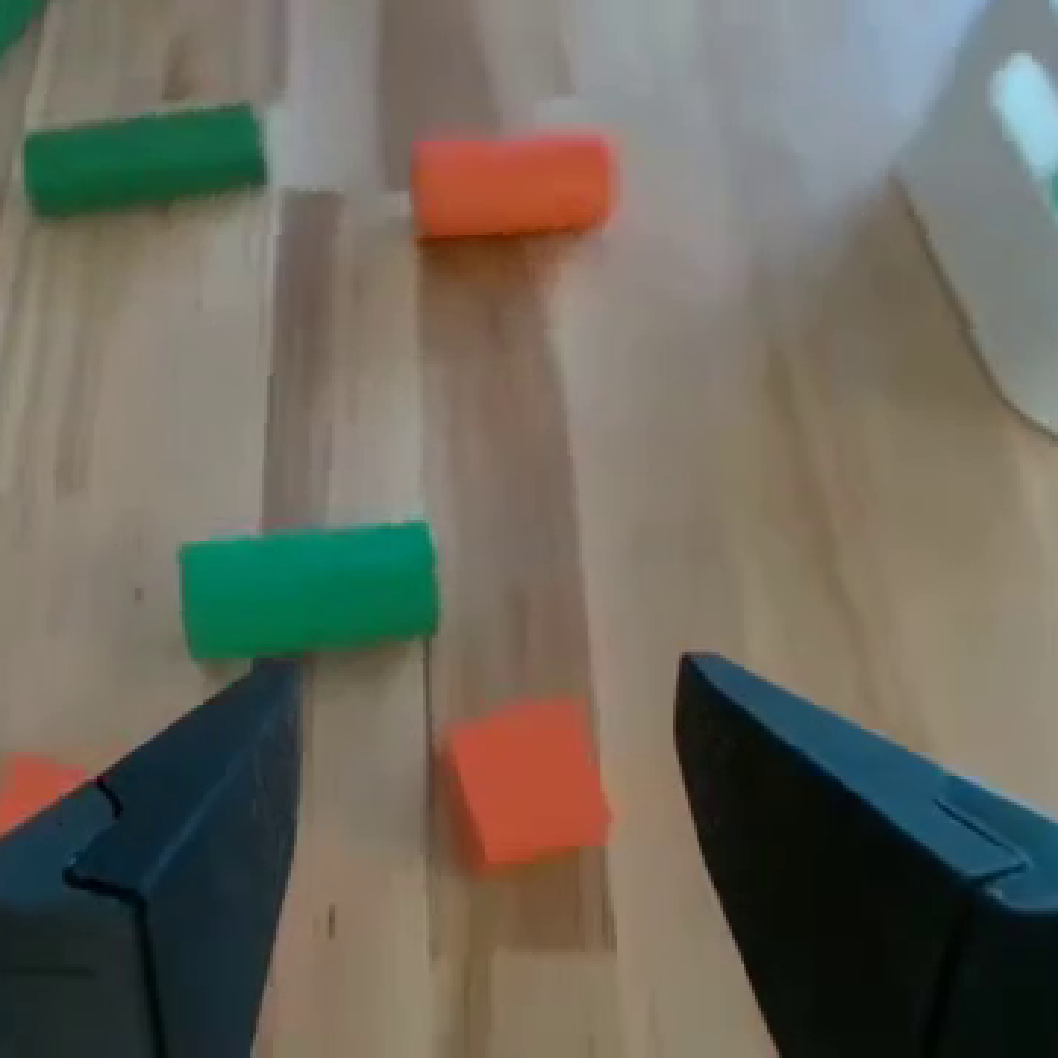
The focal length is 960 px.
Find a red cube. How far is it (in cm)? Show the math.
Position in the image: (524, 786)
Edge pixels: (506, 705), (545, 859)
Apparent size = √((545 − 506)² + (859 − 705)²) = 159 px
Real size ≈ 3.4 cm
Depth = focal length × real size ÷ apparent size = 960 × 3.4 ÷ 159 = 20.5 cm
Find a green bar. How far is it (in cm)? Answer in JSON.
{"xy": [307, 592], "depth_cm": 23.0}
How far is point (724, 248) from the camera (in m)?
0.316
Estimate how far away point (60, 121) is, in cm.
32.1
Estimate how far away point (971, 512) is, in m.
0.279
